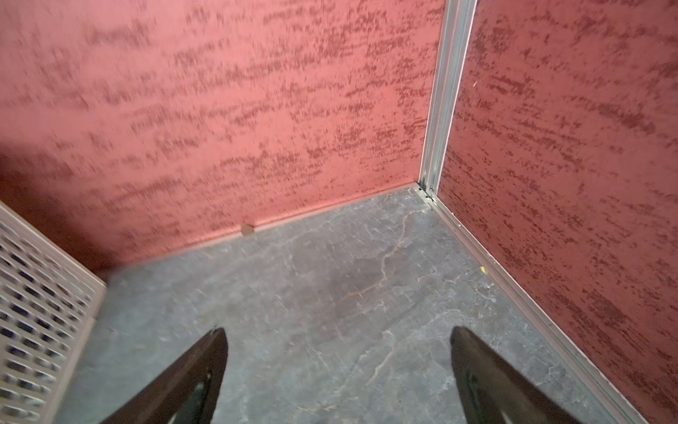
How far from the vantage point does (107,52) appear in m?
0.290

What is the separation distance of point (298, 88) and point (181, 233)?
1.139 ft

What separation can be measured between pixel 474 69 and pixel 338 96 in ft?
0.717

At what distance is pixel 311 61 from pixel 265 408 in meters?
0.433

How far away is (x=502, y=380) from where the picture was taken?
0.067 m

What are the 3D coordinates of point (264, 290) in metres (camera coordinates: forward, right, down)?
(0.385, -0.113, 0.125)

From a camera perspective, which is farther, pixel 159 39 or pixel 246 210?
pixel 246 210

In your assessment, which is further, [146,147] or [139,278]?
[139,278]

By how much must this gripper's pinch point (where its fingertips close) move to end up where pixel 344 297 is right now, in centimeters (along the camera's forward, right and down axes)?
(26.8, 1.4, 7.7)

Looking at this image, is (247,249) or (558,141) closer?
(558,141)

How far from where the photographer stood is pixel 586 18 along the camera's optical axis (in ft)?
0.779

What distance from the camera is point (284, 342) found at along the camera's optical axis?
32.6cm

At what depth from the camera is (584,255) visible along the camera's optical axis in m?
0.293

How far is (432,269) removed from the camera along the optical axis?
1.250 ft

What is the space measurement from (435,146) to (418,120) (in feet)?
0.213

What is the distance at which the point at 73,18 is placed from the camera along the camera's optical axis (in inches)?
10.47

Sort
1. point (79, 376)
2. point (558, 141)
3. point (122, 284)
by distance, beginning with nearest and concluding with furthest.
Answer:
point (558, 141), point (79, 376), point (122, 284)

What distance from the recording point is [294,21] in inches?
12.74

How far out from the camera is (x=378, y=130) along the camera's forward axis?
0.460 m

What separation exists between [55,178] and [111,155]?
0.086 meters

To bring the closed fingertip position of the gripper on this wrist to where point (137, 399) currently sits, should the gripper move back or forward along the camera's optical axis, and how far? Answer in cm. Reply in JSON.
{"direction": "back", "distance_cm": 3.3}

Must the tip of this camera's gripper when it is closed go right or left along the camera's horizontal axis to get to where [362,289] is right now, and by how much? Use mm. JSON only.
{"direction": "right", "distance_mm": 43}

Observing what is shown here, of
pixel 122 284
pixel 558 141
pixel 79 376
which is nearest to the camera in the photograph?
pixel 558 141

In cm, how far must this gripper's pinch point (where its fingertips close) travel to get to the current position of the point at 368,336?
25.5

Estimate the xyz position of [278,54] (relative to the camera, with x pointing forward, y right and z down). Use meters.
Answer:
(0.341, -0.080, -0.204)

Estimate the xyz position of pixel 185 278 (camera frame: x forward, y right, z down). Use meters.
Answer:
(0.416, -0.261, 0.116)

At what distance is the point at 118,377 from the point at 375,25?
0.580m
